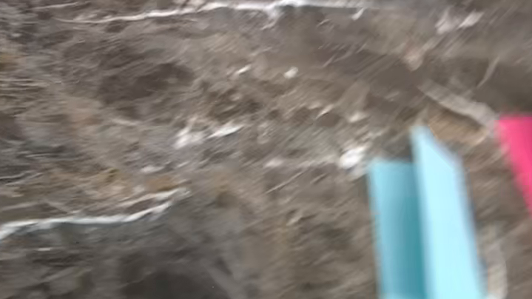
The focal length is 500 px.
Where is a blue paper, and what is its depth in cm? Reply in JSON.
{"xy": [425, 241], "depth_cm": 30.1}
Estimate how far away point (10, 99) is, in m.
0.334
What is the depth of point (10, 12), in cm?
38.4
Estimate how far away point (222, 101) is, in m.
0.352
